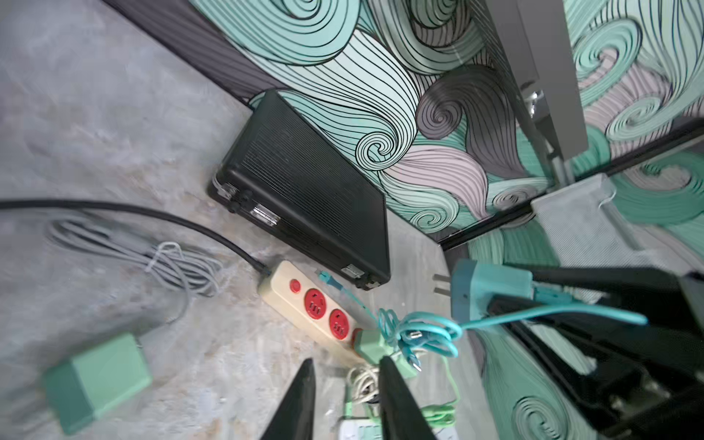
Q: Would the beige power strip need a longer hook than the green adapter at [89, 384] to pull it in to the camera?
A: yes
Q: Suppose the green adapter gets flicked horizontally so it leaves the picture as soon as possible. Does it go left or right?
A: left
Q: Suppose a toy car drives from the green adapter straight to the photo's right side. Does it have to cross the middle of the photo?
A: yes
Q: If the gripper and the beige power strip were listed in the camera's left-to-right order, would the beige power strip come last?
A: no
